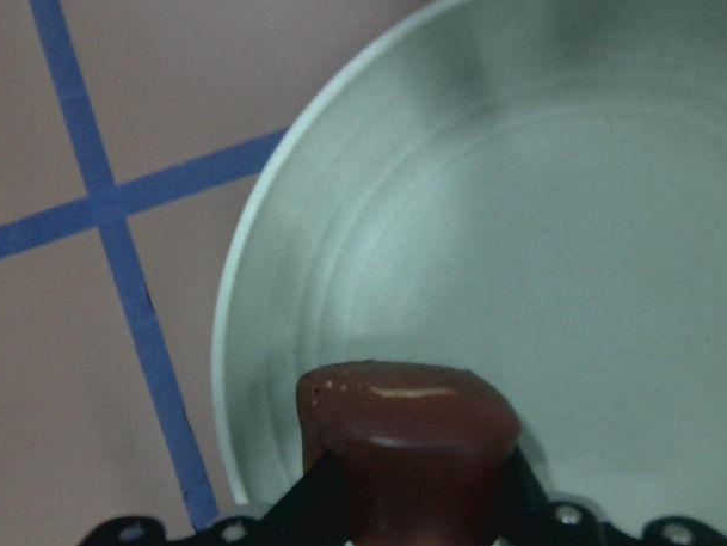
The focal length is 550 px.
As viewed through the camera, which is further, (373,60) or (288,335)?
(288,335)

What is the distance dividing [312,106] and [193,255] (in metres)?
0.062

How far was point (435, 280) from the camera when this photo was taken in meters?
0.153

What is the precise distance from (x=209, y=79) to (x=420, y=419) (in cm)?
11.3

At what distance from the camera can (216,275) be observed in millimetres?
167

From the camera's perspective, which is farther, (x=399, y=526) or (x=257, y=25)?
(x=257, y=25)

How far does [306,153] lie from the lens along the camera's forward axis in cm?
13.7

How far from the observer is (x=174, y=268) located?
0.169 meters

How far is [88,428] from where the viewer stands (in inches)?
6.99

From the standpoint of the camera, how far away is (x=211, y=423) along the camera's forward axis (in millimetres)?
171

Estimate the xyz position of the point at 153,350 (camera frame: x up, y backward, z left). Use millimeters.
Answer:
(-24, -172, 65)

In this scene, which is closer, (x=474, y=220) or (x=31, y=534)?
(x=474, y=220)

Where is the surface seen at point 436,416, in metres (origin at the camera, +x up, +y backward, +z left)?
(-0.033, -0.127, -0.017)

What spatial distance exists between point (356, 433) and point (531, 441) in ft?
0.186

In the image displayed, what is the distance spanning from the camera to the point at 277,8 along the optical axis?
6.19 inches

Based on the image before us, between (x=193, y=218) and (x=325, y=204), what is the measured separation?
45 millimetres

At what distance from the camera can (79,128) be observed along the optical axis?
169 mm

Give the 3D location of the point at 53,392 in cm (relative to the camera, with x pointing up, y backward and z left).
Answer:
(-3.8, -17.8, 9.9)

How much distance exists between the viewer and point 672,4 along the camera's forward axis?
0.125m

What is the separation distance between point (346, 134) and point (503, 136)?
0.042 metres

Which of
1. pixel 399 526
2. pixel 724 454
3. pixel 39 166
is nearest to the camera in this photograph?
pixel 399 526

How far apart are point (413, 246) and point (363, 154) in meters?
0.029

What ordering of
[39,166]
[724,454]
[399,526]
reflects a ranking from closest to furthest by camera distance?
[399,526], [724,454], [39,166]
